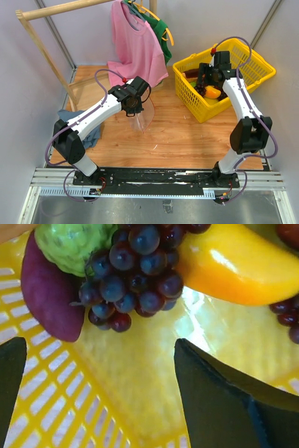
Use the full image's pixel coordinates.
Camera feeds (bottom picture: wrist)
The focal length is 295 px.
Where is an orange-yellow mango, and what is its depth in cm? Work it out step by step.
Pixel: (239, 265)
Endpoints: (225, 300), (258, 234)
Size in pixels = √((258 − 225)² + (300 − 234)²) = 74 px
True size ≈ 5.4 cm
Depth = focal length × true size / size in pixels = 295 × 5.4 / 74 = 21.5 cm
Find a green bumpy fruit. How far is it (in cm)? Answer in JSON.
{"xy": [70, 231], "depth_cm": 21.7}
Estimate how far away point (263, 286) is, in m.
0.213
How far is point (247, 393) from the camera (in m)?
0.080
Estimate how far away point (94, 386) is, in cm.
30.6
